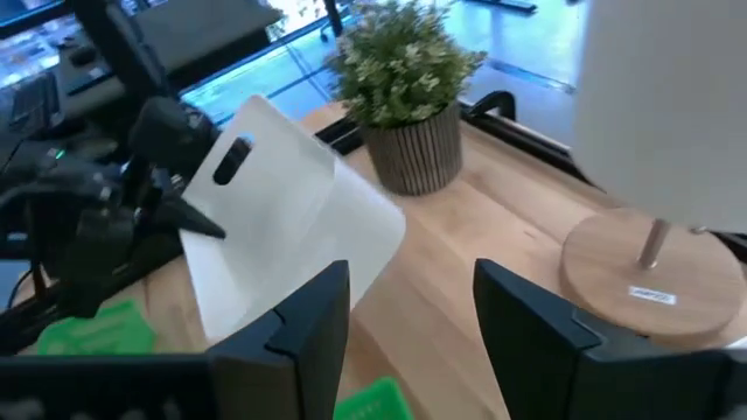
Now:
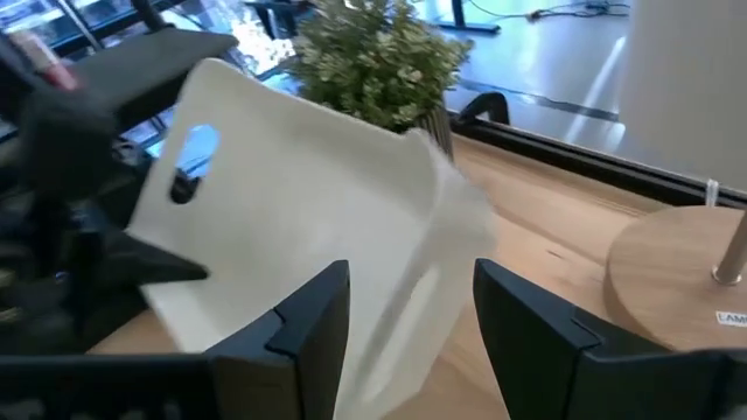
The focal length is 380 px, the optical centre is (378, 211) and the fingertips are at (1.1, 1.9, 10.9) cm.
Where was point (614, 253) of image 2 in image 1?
[571, 237]
